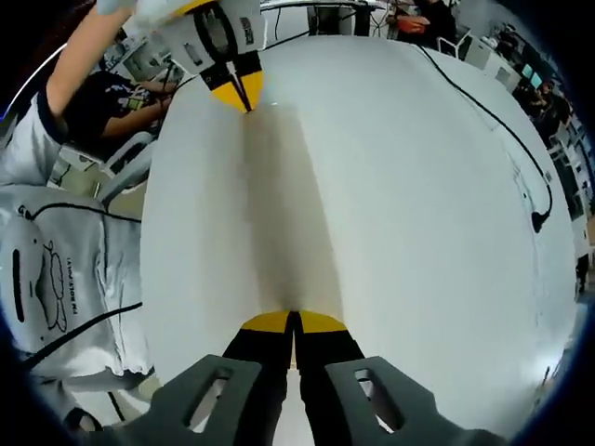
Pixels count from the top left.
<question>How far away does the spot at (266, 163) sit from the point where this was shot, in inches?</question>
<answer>8 in</answer>
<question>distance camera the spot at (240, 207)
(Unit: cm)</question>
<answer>18 cm</answer>
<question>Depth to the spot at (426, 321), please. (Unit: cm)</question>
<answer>13 cm</answer>
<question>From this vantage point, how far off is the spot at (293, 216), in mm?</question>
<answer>172 mm</answer>
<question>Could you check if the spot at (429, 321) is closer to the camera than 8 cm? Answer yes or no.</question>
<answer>No</answer>
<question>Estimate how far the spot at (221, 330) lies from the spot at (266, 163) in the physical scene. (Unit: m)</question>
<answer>0.17 m</answer>
